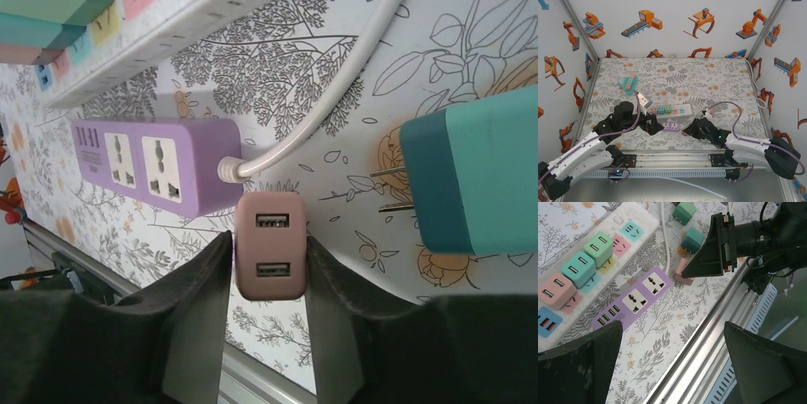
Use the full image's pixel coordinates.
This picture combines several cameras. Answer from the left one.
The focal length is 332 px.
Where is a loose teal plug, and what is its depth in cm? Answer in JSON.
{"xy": [479, 181], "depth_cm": 8.3}
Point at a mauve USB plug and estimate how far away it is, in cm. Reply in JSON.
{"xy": [269, 246], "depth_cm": 12.5}
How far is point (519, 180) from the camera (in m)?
0.08
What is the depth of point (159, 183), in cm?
18.5
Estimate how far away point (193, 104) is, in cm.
19.5
